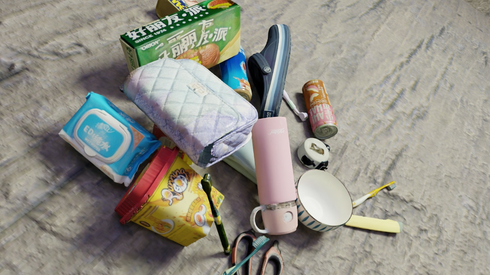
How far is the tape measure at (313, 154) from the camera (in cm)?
76.0
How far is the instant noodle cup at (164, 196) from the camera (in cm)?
53.2
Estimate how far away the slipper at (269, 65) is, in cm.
80.0
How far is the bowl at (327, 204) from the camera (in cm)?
65.9
